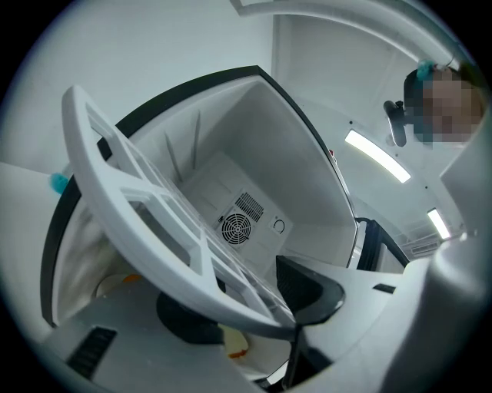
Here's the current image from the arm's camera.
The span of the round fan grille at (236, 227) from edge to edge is 7.5 cm.
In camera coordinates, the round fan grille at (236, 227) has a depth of 28.3 cm.
